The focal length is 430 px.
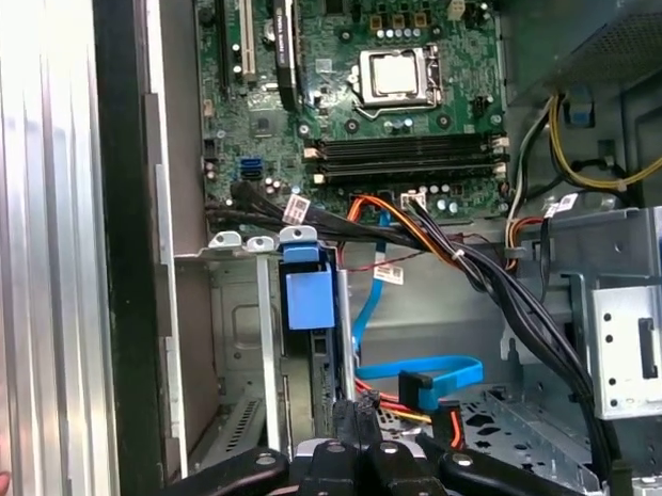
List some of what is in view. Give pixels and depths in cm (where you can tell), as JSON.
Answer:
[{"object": "power leads", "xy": [489, 272], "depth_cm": 27.9}, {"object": "blue data cable", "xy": [436, 368]}]

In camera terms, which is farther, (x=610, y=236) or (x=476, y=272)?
(x=476, y=272)

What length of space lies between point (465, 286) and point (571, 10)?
0.680 feet

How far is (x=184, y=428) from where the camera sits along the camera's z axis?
18.4 cm

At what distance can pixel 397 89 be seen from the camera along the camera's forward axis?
1.114 feet

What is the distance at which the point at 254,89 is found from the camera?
340mm

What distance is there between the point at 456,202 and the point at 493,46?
134 millimetres

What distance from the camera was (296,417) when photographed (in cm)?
19.9

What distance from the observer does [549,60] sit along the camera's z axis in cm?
29.2

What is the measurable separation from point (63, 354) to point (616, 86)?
1.630 feet

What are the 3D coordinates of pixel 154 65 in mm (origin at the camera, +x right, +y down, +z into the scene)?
(-79, -81, 188)

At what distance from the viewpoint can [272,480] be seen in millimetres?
103

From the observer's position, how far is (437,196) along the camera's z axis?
0.341 m

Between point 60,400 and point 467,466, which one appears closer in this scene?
point 467,466

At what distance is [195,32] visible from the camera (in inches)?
13.50

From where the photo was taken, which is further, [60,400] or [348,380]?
[60,400]

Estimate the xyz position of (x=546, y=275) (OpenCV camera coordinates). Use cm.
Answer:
(14.0, 1.8, 27.4)

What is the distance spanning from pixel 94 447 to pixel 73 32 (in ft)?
1.155
